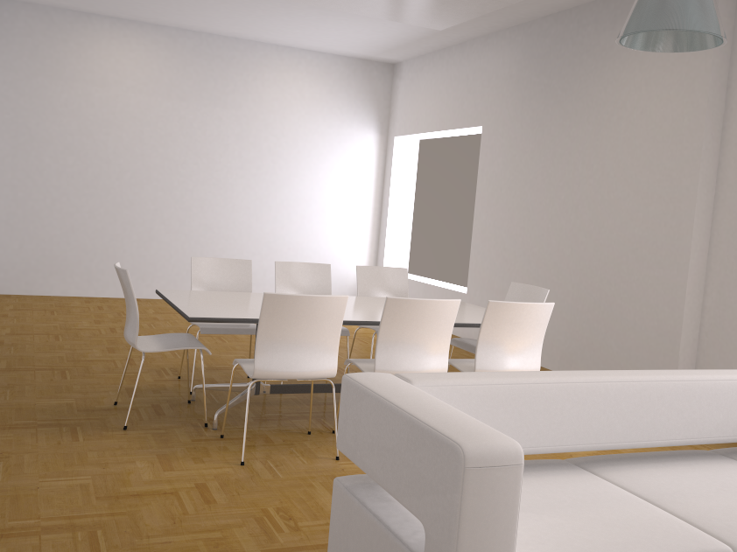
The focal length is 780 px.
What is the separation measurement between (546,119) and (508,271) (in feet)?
5.36

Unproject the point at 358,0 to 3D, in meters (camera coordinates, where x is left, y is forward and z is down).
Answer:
(0.09, 7.16, -2.57)

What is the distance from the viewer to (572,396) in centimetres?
278

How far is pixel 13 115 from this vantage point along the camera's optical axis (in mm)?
9186

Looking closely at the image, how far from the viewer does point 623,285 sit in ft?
21.9

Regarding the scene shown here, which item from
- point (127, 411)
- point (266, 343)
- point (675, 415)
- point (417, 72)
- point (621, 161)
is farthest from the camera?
point (417, 72)

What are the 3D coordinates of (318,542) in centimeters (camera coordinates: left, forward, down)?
(21, 325, 111)

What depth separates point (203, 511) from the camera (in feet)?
11.4

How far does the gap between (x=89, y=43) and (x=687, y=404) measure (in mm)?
8610

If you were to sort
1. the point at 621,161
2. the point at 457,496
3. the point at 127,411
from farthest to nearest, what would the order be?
1. the point at 621,161
2. the point at 127,411
3. the point at 457,496

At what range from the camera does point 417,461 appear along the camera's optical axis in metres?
2.08

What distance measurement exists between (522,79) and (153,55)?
4.69 meters

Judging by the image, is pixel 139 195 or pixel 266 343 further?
pixel 139 195

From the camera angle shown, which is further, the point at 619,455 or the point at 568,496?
the point at 619,455

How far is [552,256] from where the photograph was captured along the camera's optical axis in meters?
7.58

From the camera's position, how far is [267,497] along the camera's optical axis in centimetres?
370

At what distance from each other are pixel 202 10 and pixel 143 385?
4.98 meters

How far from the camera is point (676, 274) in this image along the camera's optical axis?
6151mm

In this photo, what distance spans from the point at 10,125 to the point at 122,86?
1.41 m

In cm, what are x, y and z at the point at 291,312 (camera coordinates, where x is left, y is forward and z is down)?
(40, 408, 19)

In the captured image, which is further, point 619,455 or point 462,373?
point 619,455

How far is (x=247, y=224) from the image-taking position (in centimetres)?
1048

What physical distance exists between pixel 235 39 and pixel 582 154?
5.13 metres
